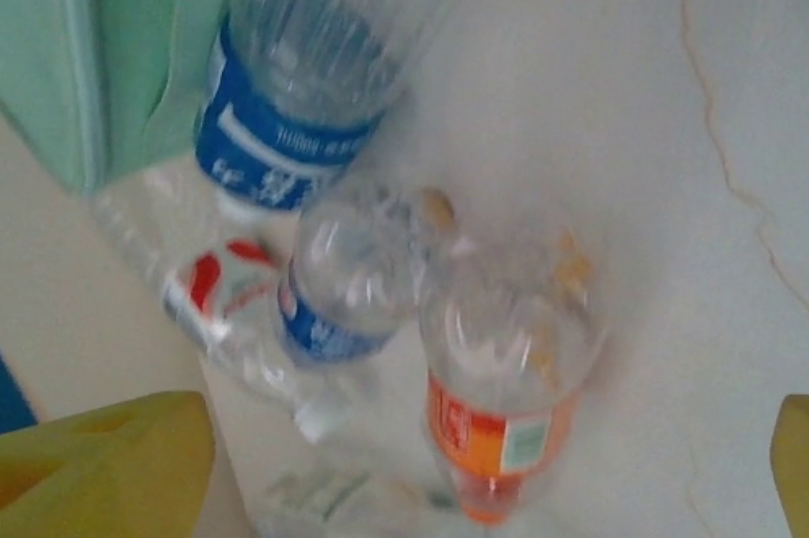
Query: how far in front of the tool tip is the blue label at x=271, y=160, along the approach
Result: 5.6 in
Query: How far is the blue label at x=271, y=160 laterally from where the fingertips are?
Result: left by 3.1 in
